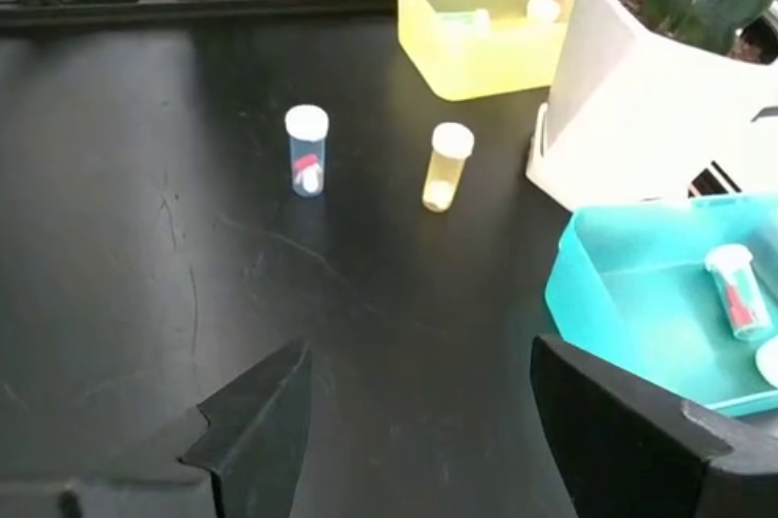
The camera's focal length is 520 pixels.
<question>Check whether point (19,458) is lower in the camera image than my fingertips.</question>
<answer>yes</answer>
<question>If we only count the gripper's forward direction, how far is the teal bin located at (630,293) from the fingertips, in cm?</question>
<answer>22.4 centimeters</answer>
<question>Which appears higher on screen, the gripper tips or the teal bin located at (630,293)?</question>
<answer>the teal bin located at (630,293)</answer>
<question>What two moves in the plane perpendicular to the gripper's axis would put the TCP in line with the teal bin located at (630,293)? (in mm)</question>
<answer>right: 156 millimeters; down: 76 millimeters</answer>
